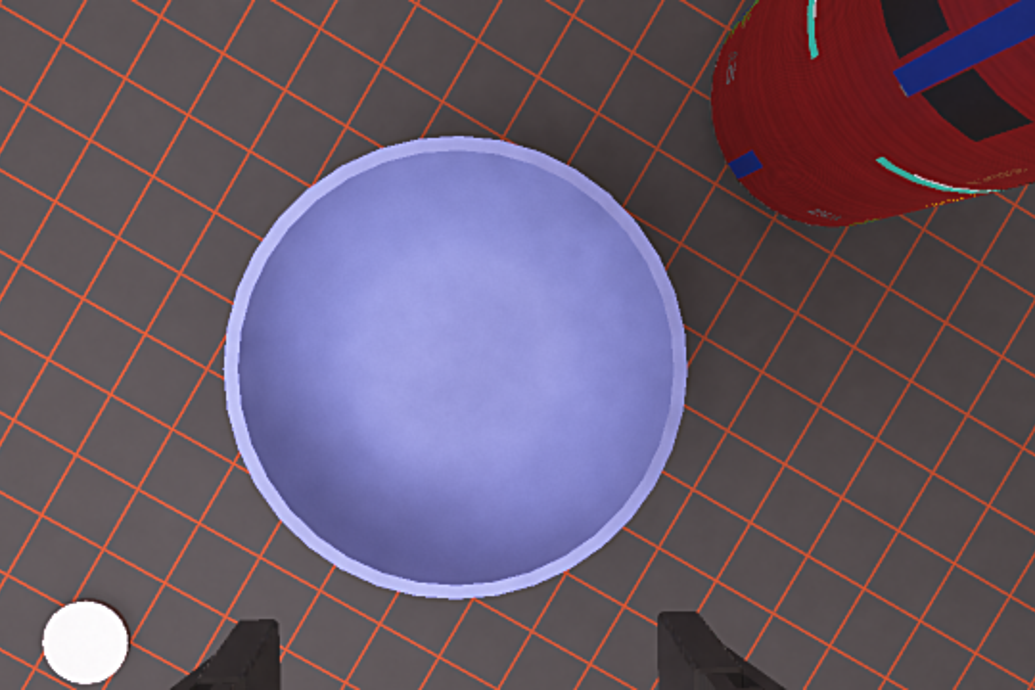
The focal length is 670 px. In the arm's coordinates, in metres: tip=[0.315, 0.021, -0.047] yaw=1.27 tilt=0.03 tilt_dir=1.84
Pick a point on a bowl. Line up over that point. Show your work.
Bowl: pixel (455, 367)
Going straight down, the gripper lands at: (460, 551)
Gap right in the image ~ 0.000 m
Gap up in the image ~ 0.042 m
Image right, in the arm's axes = (cos(yaw), sin(yaw)) = (cos(1.27), sin(1.27)) = (0.296, 0.955)
Image up, in the arm's axes = (-sin(yaw), cos(yaw)) = (-0.955, 0.296)
Move = gap right * image right + gap up * image up = 0.000 * (0.296, 0.955) + 0.042 * (-0.955, 0.296) = (-0.040, 0.012) m
Target = tip + move = (0.315, 0.021) + (-0.040, 0.012) = (0.275, 0.033) m
Length of the move = sqrt((-0.040)**2 + 0.012**2) = 0.042 m
Lined up before moving (within 0.02 m)? 0.042 >= 0.02, so no
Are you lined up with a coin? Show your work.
Coin: pixel (87, 641)
Going straight down, the gripper lands at: (460, 551)
Gap right in the image ~ -0.098 m
Gap up in the image ~ -0.028 m
Image right, in the arm's axes = (cos(yaw), sin(yaw)) = (cos(1.27), sin(1.27)) = (0.296, 0.955)
Image up, in the arm's axes = (-sin(yaw), cos(yaw)) = (-0.955, 0.296)
Move = gap right * image right + gap up * image up = -0.098 * (0.296, 0.955) + (-0.028) * (-0.955, 0.296) = (-0.002, -0.102) m
Target = tip + move = (0.315, 0.021) + (-0.002, -0.102) = (0.313, -0.081) m
Length of the move = sqrt((-0.002)**2 + (-0.102)**2) = 0.102 m
Lined up (within 0.02 m)? 0.102 >= 0.02, so no
